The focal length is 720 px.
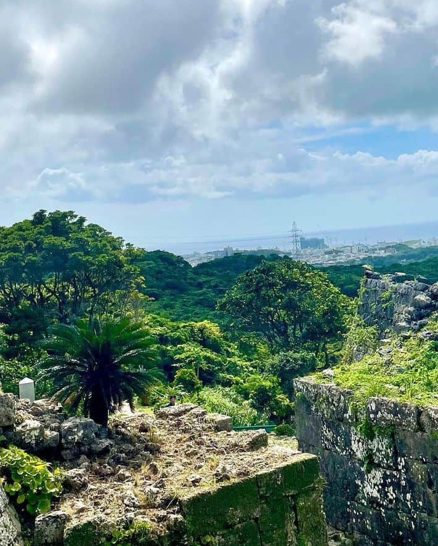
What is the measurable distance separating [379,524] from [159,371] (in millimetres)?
4181

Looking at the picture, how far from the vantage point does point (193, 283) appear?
49.3 metres

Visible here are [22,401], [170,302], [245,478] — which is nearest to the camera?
[245,478]

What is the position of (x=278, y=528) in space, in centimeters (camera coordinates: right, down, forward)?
(64, 276, 764)

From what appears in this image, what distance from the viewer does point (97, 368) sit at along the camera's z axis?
10199 millimetres

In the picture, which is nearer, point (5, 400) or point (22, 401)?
point (5, 400)

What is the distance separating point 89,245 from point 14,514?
1067 inches

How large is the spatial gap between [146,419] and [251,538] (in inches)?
132

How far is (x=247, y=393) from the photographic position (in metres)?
24.6

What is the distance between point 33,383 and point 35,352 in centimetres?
1678

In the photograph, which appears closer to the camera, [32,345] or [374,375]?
[374,375]

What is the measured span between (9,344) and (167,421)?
19.3 metres

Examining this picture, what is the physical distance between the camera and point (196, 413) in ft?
34.8

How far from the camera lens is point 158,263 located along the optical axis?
51.1 metres

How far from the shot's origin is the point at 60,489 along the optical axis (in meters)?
7.63

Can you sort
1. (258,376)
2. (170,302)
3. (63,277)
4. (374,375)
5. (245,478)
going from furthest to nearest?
(170,302) → (63,277) → (258,376) → (374,375) → (245,478)

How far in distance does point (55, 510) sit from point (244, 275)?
28.1 metres

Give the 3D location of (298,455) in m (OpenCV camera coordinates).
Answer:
(0.90, 2.07, 8.03)

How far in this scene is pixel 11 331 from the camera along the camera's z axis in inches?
1138

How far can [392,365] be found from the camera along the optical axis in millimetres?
11656

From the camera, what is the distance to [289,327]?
33674 mm

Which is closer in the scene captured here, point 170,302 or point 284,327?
point 284,327

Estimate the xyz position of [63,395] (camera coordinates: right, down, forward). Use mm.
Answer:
(-2172, 1723, 10083)
